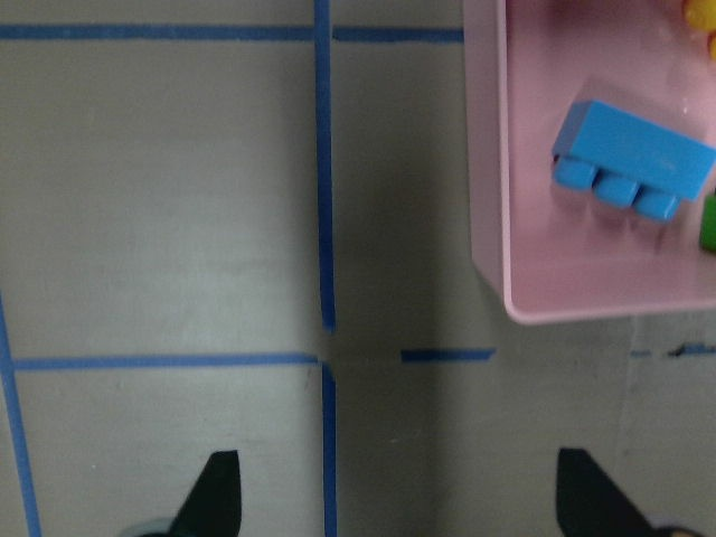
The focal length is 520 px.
From fingertips to the blue block at <640, 165>, what's the distance? A rough figure will do.
roughly 0.26 m

